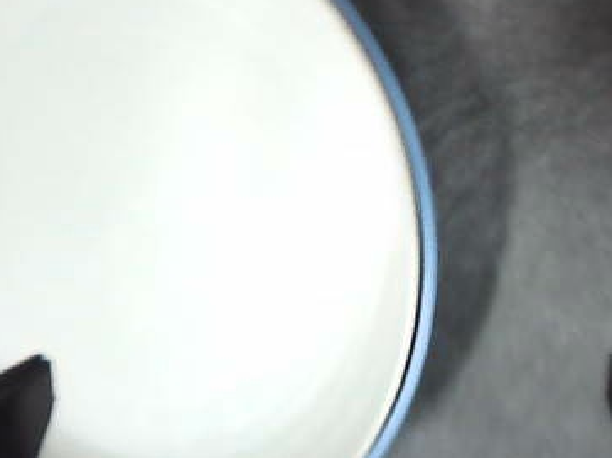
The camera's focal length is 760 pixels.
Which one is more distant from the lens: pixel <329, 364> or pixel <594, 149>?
pixel <329, 364>
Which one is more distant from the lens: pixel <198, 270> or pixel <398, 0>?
pixel <198, 270>
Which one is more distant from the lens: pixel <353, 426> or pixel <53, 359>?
pixel <53, 359>
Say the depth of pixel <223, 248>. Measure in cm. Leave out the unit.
22.1
